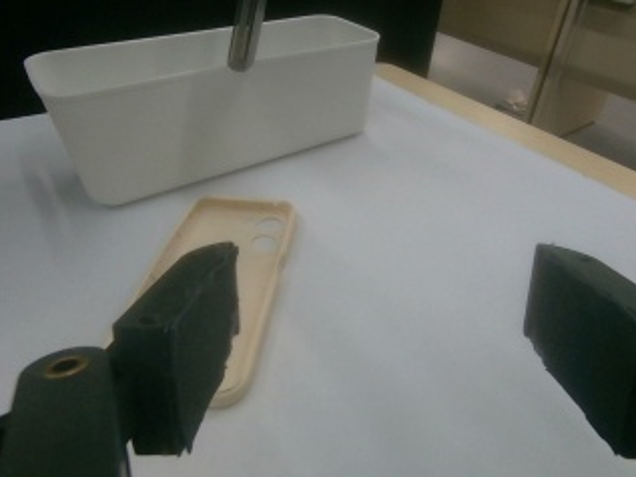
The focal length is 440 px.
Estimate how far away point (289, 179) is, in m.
0.374
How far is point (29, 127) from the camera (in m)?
0.428
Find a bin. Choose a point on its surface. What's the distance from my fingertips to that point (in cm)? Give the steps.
Where the fingertips would meet: at (376, 265), depth ≈ 11.2 cm
Bin: at (209, 101), depth ≈ 32.6 cm
Forward = object depth - fingertip depth = 32.6 - 11.2 = 21.4 cm
Right of the fingertips ≈ -10.8 cm
Down from the fingertips ≈ -11.1 cm
Straight-line distance = sqrt(forward^2 + right^2 + down^2) = sqrt(21.4^2 + (-10.8)^2 + (-11.1)^2) = 26.4 cm
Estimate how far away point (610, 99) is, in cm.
219.4
